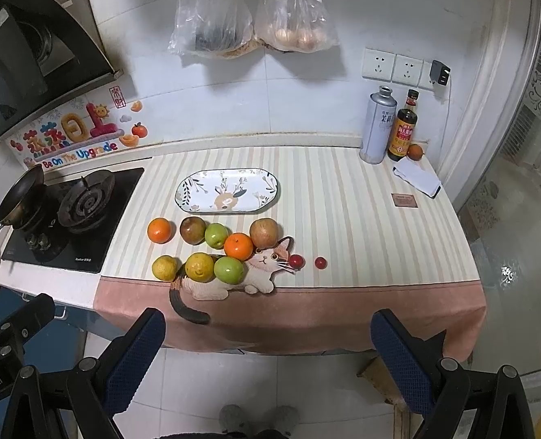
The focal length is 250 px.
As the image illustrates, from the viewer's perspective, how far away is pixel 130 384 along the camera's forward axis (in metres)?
0.070

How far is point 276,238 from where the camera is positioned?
21.43 inches

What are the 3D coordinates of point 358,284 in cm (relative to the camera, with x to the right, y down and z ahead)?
(18.8, 13.6, 50.0)

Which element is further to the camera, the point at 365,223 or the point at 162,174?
the point at 162,174

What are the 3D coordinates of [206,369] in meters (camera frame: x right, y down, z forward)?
(-0.317, 0.739, 1.057)

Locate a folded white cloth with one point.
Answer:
(417, 180)

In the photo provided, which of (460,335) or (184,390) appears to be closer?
(460,335)

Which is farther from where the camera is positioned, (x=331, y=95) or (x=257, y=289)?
(x=331, y=95)

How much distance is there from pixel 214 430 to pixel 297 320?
945 mm

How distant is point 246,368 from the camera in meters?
1.061

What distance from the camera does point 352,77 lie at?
23.52 inches

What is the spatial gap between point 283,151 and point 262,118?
0.416 feet

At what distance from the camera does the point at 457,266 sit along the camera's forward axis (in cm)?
50.0

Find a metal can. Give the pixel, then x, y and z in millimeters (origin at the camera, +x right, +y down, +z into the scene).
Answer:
[378, 125], at (300, -266, 624)

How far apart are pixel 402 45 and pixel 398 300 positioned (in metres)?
0.653

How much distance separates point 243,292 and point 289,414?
0.825 metres

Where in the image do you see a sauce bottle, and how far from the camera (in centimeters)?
(402, 133), 65.5 centimeters

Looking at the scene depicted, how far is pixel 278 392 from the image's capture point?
0.981 m

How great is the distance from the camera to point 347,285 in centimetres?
50.0

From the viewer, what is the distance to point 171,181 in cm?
73.1
